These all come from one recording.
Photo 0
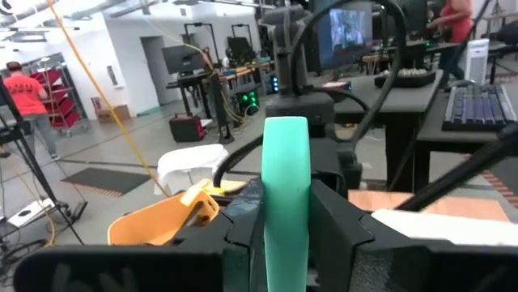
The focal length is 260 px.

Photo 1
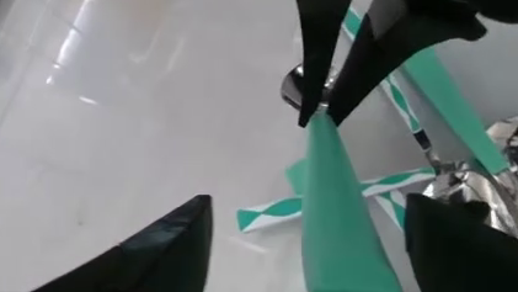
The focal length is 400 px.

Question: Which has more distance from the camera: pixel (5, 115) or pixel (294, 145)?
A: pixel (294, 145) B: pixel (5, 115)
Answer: B

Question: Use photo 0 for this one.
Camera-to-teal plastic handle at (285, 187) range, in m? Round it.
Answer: 0.1 m.

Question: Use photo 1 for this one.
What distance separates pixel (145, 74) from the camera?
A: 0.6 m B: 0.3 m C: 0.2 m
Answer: B

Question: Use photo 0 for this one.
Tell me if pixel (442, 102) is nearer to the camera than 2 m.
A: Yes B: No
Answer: A

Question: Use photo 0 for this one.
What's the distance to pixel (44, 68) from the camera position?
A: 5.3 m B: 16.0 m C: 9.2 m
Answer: A

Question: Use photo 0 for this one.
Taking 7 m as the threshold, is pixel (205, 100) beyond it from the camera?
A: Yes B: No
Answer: B

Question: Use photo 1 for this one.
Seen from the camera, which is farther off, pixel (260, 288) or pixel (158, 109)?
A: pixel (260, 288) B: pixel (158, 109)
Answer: B

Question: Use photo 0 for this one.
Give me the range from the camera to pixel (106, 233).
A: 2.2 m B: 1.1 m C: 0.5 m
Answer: A

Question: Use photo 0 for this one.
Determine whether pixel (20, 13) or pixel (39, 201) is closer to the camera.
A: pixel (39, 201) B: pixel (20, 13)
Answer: A

